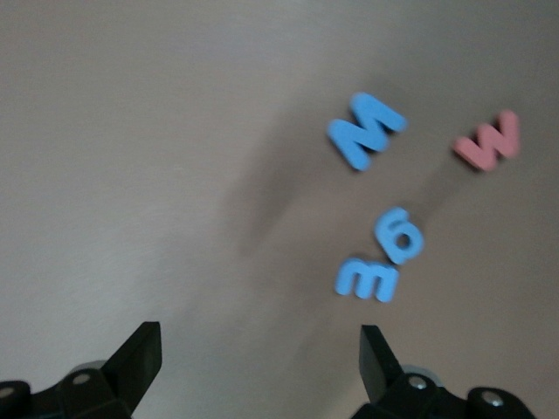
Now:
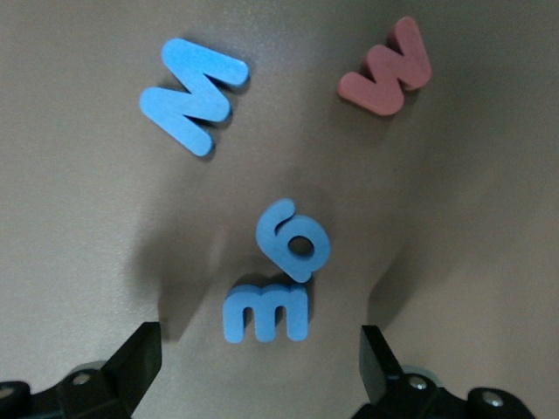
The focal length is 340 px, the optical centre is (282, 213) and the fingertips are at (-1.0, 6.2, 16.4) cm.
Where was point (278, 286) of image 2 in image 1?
[380, 263]
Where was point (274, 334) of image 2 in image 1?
[369, 294]
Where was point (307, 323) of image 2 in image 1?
[394, 292]
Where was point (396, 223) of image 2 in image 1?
[468, 240]
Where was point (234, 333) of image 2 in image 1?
[343, 288]
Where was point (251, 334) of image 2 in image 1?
[353, 291]
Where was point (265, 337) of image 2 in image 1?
[362, 295]
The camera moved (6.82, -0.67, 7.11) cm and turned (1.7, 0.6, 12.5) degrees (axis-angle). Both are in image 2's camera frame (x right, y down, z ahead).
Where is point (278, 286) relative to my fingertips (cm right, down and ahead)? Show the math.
In image 1: (380, 263)
Lens distortion: small
Corrected for the turn = (380, 263) rotated by (-1.7, -0.6, -12.5) degrees = (386, 251)
Disparity in x = 386 - 278 = 108 px
Pixels from centre = 386 - 282 = 104 px
Depth = (focal length * move right - pixels from centre * move ahead) / disparity = (340 * 6.82 - 104 * 7.11) / 108 = (2318.8 - 739.44) / 108 = 1579.36 / 108 = 14.6 cm
Right of the camera = (x - centre x) * depth / focal length = (278 - 282) * 14.6 / 340 = -0.2 cm
Down from the camera = (y - centre y) * depth / focal length = (286 - 213) * 14.6 / 340 = 3.1 cm
From the fingertips = (right, down, depth) - fingertips = (-0.2, 3.1, 14.6) - (-1.0, 6.2, 16.4) = (0.8, -3.1, -1.8) cm
Would closing now pinch that exact spot? no
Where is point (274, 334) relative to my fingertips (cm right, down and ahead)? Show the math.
In image 1: (369, 294)
Lens distortion: small
Corrected for the turn = (369, 294) rotated by (-1.7, -0.6, -12.5) degrees = (382, 284)
Disparity in x = 382 - 274 = 108 px
Pixels from centre = 382 - 282 = 100 px
Depth = (focal length * move right - pixels from centre * move ahead) / disparity = (340 * 6.82 - 100 * 7.11) / 108 = (2318.8 - 711) / 108 = 1607.8 / 108 = 14.9 cm
Right of the camera = (x - centre x) * depth / focal length = (274 - 282) * 14.9 / 340 = -0.4 cm
Down from the camera = (y - centre y) * depth / focal length = (334 - 213) * 14.9 / 340 = 5.3 cm
From the fingertips = (right, down, depth) - fingertips = (-0.4, 5.3, 14.9) - (-1.0, 6.2, 16.4) = (0.6, -0.9, -1.5) cm
Would closing now pinch that exact spot? yes
